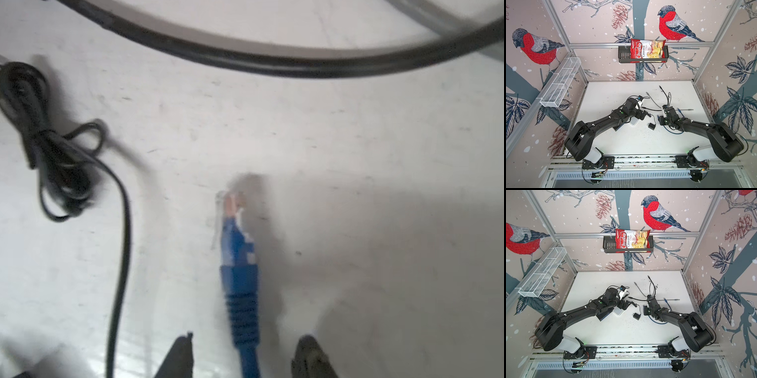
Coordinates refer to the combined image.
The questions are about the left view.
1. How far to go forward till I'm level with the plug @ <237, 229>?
1.0 in
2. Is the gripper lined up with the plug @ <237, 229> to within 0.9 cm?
no
